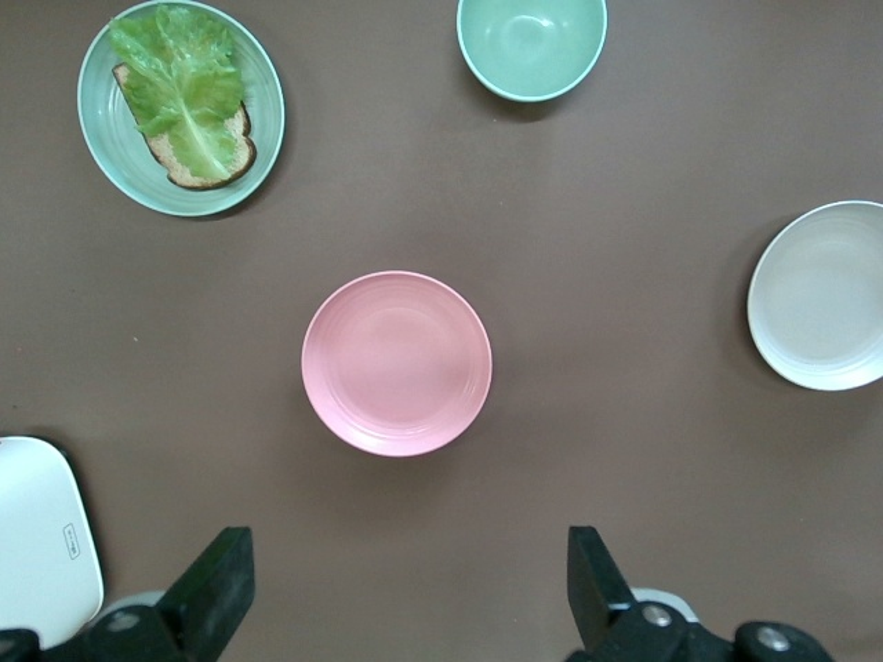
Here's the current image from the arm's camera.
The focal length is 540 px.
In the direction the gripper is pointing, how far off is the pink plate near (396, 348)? 41.7cm
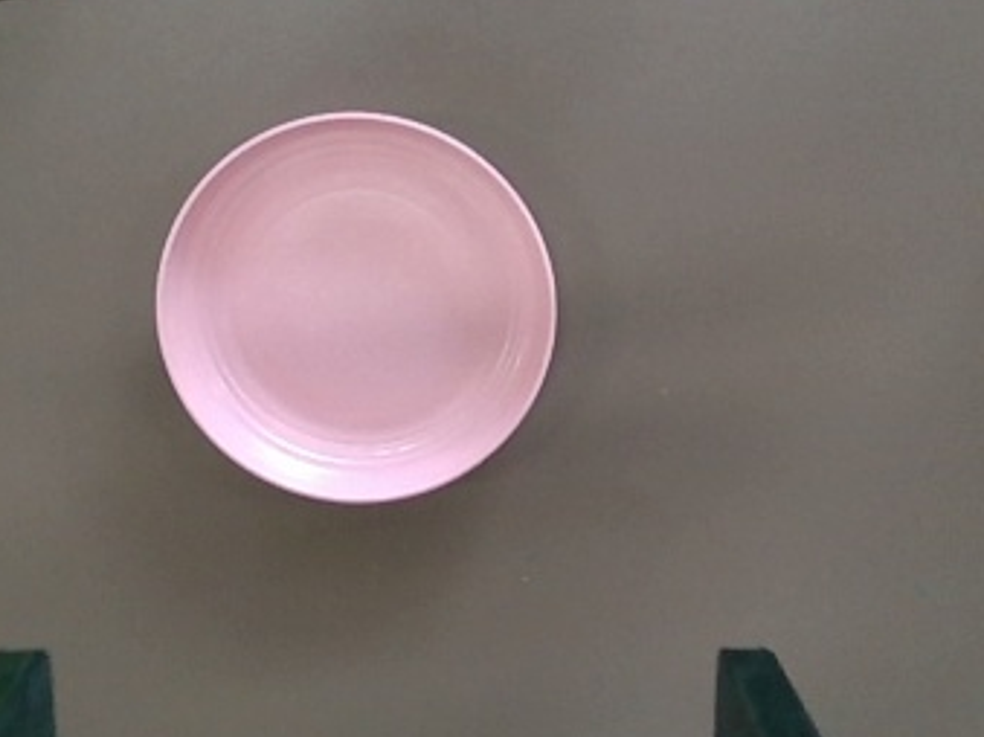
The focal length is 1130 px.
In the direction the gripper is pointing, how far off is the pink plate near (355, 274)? 41.7cm
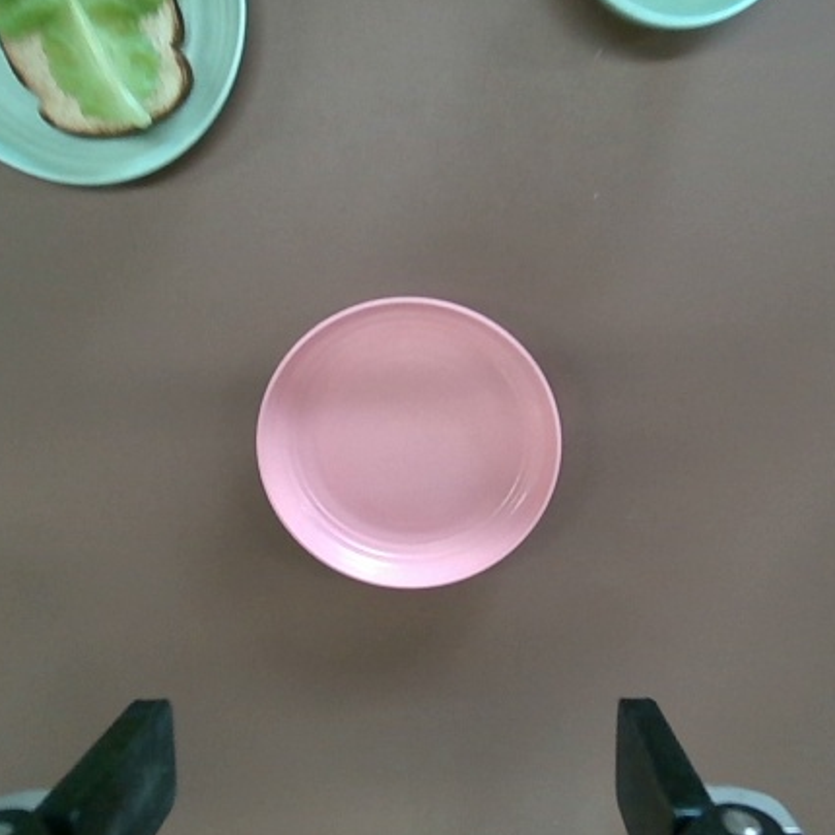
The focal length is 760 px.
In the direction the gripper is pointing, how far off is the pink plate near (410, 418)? 35.1cm
